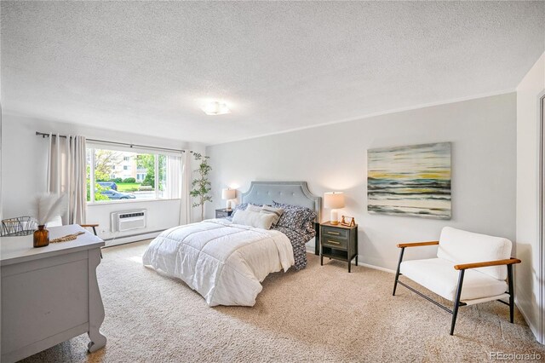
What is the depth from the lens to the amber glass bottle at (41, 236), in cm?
173.7
